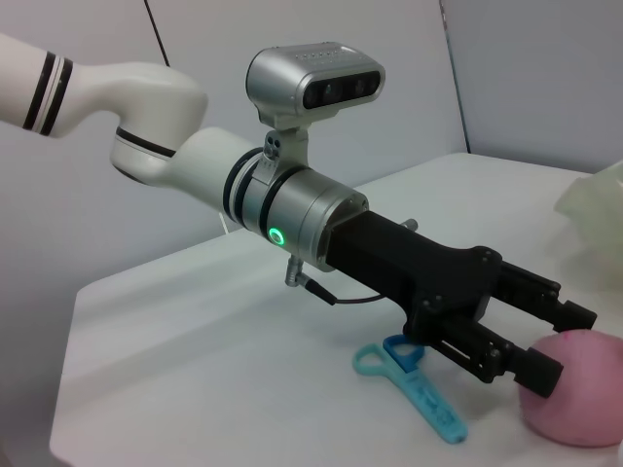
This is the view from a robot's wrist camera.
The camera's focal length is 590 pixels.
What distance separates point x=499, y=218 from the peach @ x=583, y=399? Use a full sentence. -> The Euclidean distance from point x=499, y=218 to the peach @ x=583, y=399 measures 35.3 cm.
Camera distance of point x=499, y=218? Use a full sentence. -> Point x=499, y=218 appears at a camera distance of 62.2 cm.
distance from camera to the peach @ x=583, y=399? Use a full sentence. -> The camera is separated from the peach @ x=583, y=399 by 28.8 cm.
